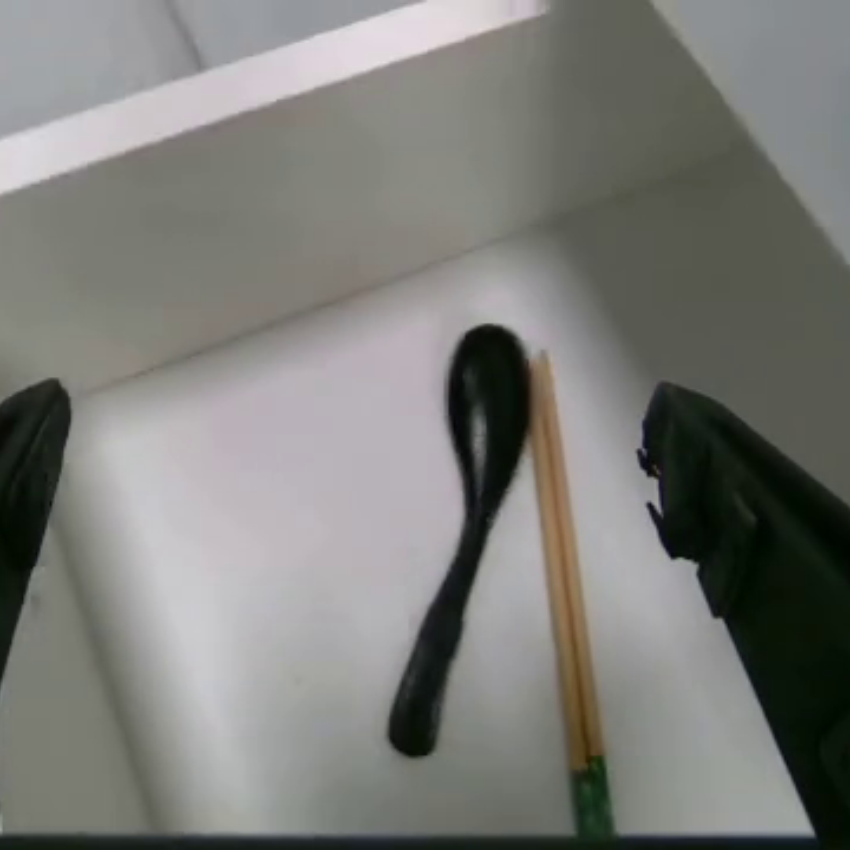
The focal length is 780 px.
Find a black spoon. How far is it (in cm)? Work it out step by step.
Location: (489, 364)
Endpoints: (427, 754), (501, 328)
Apparent size = sqrt((501 - 427)**2 + (754 - 328)**2) = 432 px
True size ~ 16.6 cm
Distance = focal length * true size / apparent size = 780 * 16.6 / 432 = 30.0 cm
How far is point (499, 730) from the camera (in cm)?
28.6
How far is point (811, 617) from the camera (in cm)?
8.3
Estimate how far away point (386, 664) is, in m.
0.296
